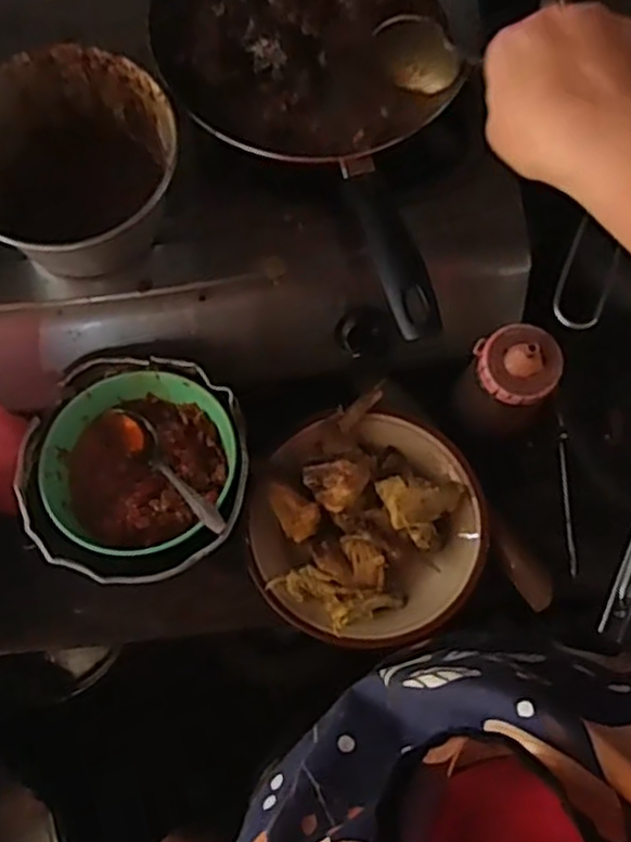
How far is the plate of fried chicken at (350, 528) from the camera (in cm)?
63.9
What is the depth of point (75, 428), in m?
0.600
